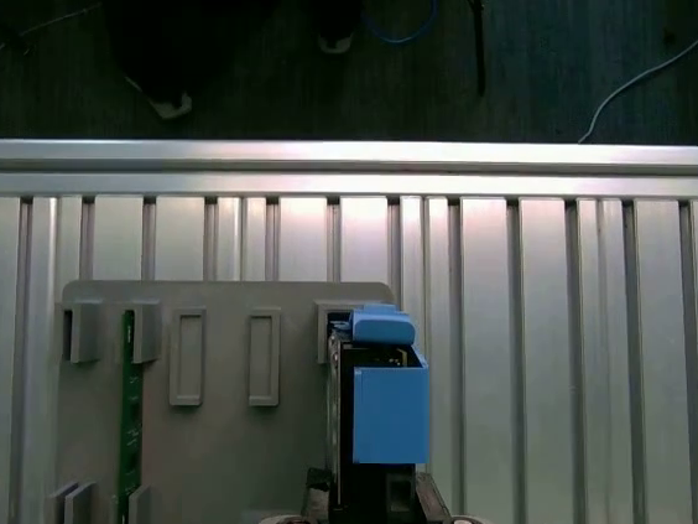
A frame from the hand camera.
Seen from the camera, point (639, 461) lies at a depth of 0.316 m.
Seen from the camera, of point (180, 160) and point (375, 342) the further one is point (180, 160).
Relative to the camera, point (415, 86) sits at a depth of 1.185 m.
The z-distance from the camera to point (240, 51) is 1.172 m.
